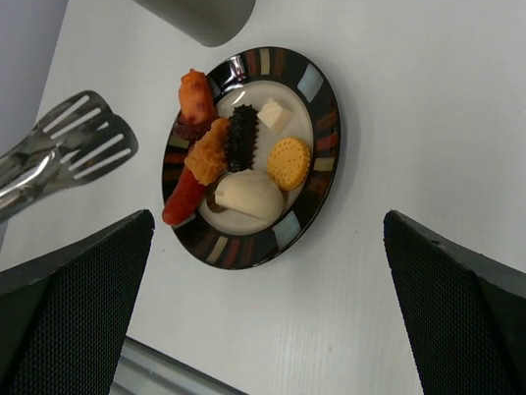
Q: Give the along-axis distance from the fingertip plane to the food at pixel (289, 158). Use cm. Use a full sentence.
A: The fingertips would draw even with the food at pixel (289, 158) after a forward move of 14.4cm.
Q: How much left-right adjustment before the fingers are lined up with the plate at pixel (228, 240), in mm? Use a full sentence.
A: In the left-right direction, the plate at pixel (228, 240) is displaced from the claw by 41mm left.
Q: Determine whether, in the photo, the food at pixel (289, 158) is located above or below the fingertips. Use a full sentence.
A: The food at pixel (289, 158) appears above the fingertips in the photo.
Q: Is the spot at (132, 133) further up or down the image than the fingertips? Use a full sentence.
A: In the image, the spot at (132, 133) appears further up.
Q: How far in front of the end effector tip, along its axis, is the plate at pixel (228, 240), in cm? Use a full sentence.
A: In the pointing direction, the distance still to close between the jaws and the plate at pixel (228, 240) is 10.1cm.
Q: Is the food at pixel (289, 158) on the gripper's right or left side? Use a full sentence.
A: In this image, the food at pixel (289, 158) sits on the gripper's right.
